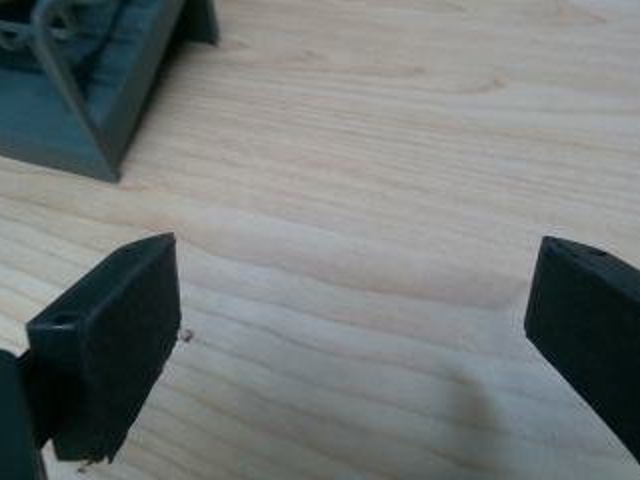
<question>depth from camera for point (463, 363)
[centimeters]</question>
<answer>about 11.9 cm</answer>
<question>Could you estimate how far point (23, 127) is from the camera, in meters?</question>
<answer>about 0.153 m</answer>
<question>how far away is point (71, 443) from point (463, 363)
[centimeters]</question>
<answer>about 9.4 cm</answer>
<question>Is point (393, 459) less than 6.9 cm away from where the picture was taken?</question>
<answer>no</answer>
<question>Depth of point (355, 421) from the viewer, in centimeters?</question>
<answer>about 11.1 cm</answer>
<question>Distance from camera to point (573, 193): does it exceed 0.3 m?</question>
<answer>no</answer>
